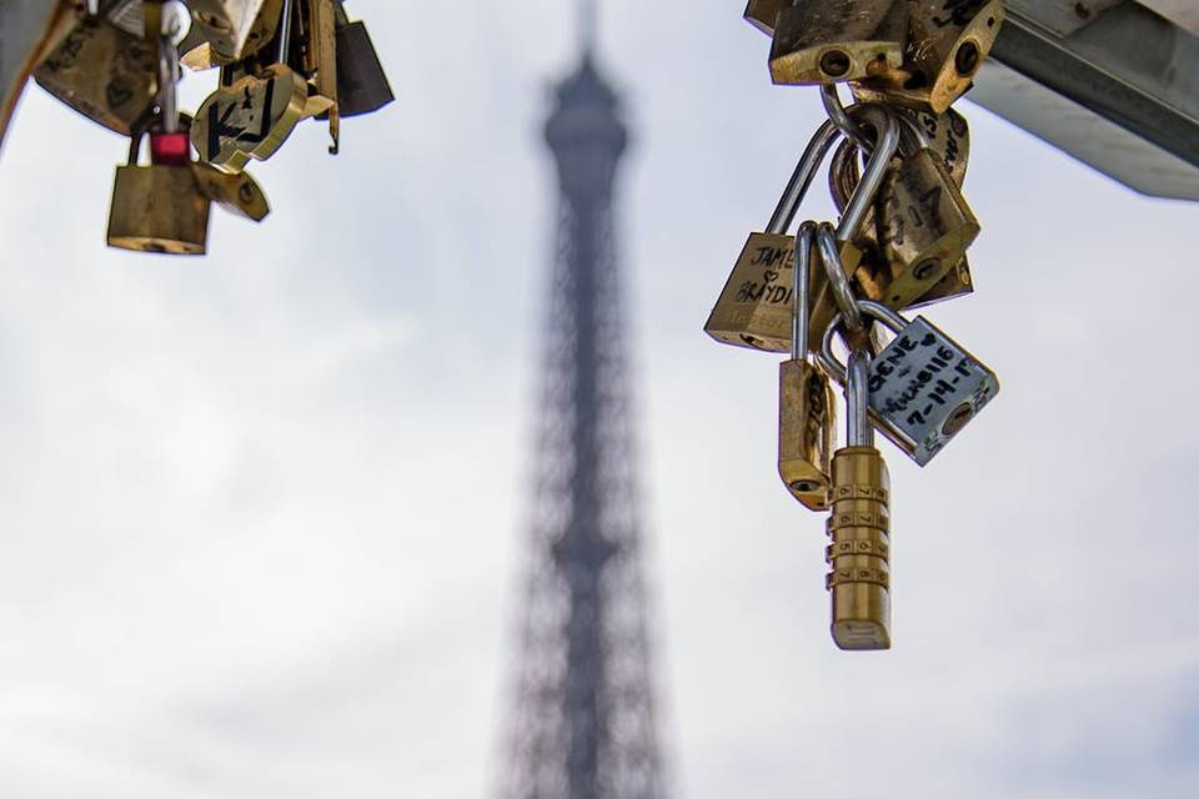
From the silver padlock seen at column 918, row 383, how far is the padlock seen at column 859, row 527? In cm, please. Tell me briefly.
roughly 4.6 centimetres

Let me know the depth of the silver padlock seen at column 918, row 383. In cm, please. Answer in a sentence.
It's roughly 86.9 centimetres from the lens.

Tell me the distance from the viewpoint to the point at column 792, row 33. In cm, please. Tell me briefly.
About 89.4 centimetres from the camera.

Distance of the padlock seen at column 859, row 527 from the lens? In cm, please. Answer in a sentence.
It's roughly 84.8 centimetres from the lens.

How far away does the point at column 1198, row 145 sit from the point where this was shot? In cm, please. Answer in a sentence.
It's 99.9 centimetres away.

